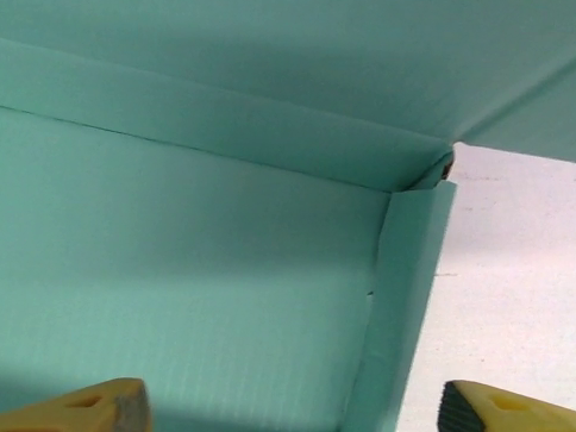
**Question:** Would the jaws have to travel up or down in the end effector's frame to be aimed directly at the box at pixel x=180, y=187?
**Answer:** up

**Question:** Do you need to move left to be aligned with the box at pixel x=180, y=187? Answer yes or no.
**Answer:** yes

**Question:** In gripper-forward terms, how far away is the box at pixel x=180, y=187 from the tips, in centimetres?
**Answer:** 6.4cm

